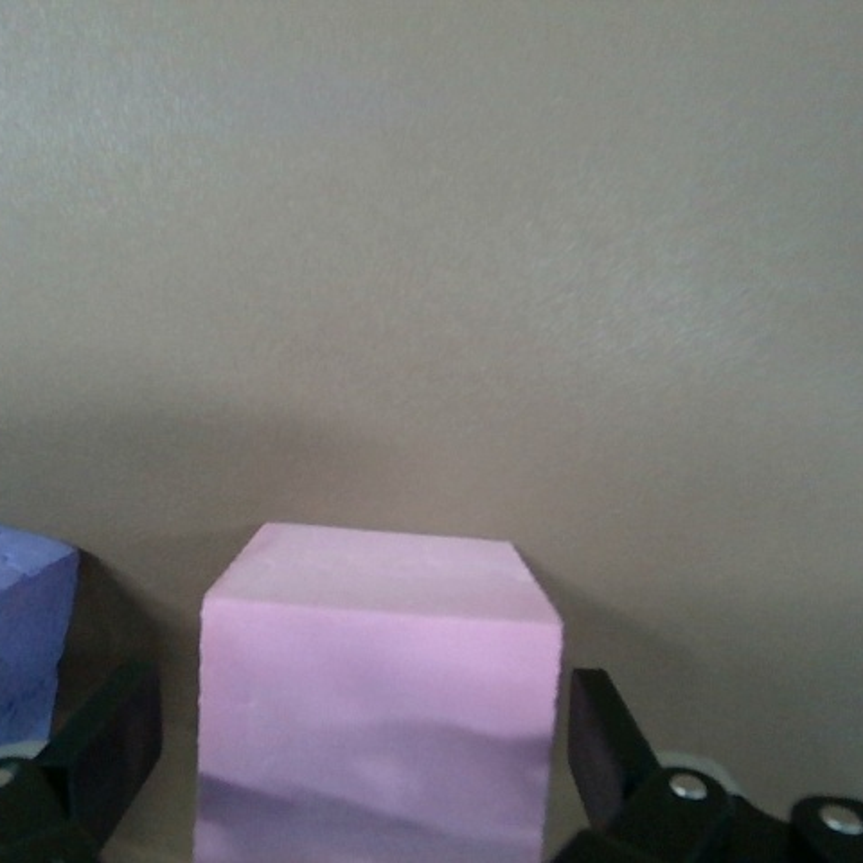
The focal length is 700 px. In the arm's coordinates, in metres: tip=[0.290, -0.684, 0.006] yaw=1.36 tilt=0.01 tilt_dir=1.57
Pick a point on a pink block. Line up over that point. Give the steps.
Pink block: at (378, 666)
Spot straight below the gripper: (366, 702)
Gap right in the image ≈ 0.004 m
Gap up in the image ≈ 0.028 m
Image right, in the arm's axes = (cos(yaw), sin(yaw)) = (cos(1.36), sin(1.36)) = (0.209, 0.978)
Image up, in the arm's axes = (-sin(yaw), cos(yaw)) = (-0.978, 0.209)
Move = gap right × image right + gap up × image up = 0.004 × (0.209, 0.978) + 0.028 × (-0.978, 0.209) = (-0.027, 0.010) m
Target = tip + move = (0.290, -0.684) + (-0.027, 0.010) = (0.263, -0.674) m
Distance to move = √((-0.027)² + 0.010²) = 0.029 m
Lined up already (within 0.02 m)? 0.029 ≥ 0.02, so no
